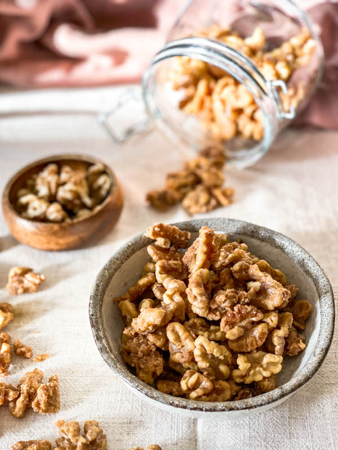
(1) Along its longest axis, how long is the candied walnut at pixel (256, 367)? (Unit: centimeters) Just the number.
Solution: 2.8
(2) How wide is the gray stoneware bowl at pixel (265, 250) from the gripper's point of view? (Unit: centimeters) Just the number.
Solution: 13.6
(3) Say how far the gray stoneware bowl at pixel (265, 250) is from the candied walnut at pixel (256, 367). (Unit: centimeters) Just the number.
Solution: 8.0
